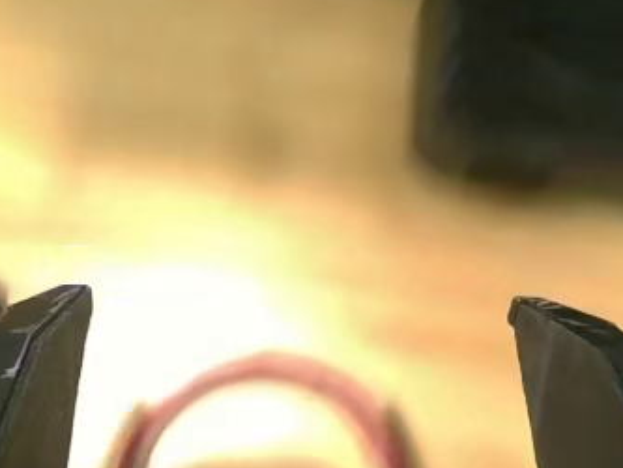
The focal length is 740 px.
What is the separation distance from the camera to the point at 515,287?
0.261m

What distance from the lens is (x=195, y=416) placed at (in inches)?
9.06

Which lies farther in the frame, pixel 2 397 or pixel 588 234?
pixel 588 234

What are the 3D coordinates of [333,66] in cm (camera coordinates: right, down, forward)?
(0.7, -6.0, 27.4)

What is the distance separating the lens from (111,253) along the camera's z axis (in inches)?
9.50

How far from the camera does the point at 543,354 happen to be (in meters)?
0.121

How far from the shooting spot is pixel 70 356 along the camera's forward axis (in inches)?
4.36

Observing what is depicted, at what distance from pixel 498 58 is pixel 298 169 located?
0.241ft

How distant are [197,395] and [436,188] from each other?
0.110 metres

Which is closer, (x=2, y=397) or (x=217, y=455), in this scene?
(x=2, y=397)

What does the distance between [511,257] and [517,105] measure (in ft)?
0.174

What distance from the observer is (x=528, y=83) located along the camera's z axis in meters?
0.245

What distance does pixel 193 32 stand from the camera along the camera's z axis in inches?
10.61

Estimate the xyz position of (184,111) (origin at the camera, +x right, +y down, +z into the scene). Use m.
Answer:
(-0.045, -0.043, 0.260)

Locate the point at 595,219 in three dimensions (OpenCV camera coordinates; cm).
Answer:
(10.0, -0.4, 27.3)

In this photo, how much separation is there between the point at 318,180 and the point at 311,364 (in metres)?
0.064

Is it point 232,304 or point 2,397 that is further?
point 232,304

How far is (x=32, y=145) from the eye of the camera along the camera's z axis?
0.248 metres

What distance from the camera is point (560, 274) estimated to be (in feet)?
0.869

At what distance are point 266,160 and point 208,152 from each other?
0.80 inches

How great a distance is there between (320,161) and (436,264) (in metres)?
0.053
